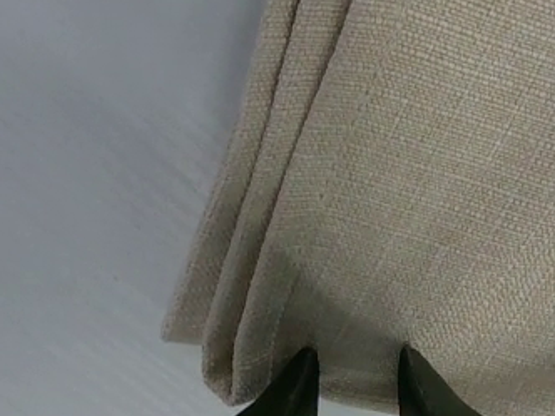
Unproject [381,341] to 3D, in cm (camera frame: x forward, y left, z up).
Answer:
(14.1, -2.3, -2.9)

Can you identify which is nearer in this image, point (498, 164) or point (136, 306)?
point (498, 164)

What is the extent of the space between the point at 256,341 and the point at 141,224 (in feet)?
0.112

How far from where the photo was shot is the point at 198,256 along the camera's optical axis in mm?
137

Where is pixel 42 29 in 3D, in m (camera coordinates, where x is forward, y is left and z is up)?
(0.125, 0.040, 0.031)

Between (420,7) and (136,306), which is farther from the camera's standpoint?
(136,306)

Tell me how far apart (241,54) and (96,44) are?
2.6 centimetres

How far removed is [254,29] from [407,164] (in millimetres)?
37

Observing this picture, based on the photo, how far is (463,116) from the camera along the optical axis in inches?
4.83

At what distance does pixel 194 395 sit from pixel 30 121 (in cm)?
6.9

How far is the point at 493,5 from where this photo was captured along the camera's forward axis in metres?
0.116

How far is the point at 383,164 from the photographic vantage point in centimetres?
12.7

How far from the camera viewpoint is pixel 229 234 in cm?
13.6

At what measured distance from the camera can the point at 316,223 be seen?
0.132 m

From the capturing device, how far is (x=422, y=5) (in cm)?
11.6

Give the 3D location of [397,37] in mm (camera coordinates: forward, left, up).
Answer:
(119, -21, 30)

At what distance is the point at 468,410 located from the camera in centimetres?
10.3

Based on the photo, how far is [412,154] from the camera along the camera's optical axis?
4.97 inches
